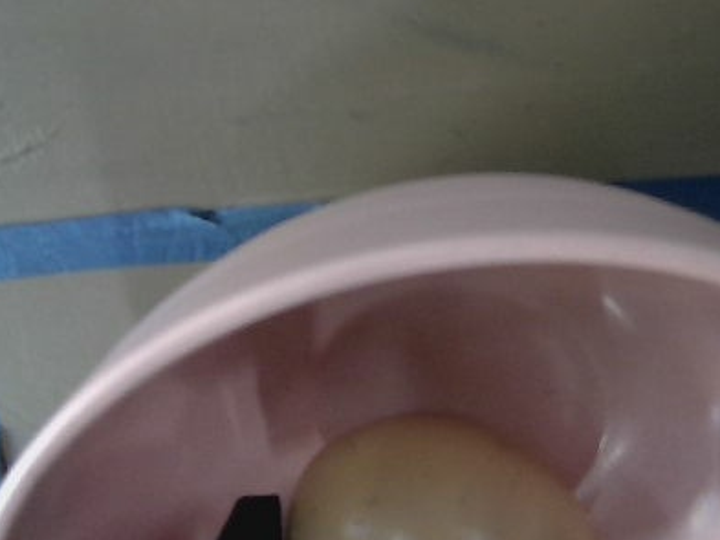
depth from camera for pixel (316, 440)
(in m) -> 0.159 m.
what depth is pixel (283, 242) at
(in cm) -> 10.8 cm.
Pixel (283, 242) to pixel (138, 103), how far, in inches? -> 1.6 in.
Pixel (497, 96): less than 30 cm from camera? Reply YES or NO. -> YES.
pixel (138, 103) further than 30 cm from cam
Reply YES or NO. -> NO.
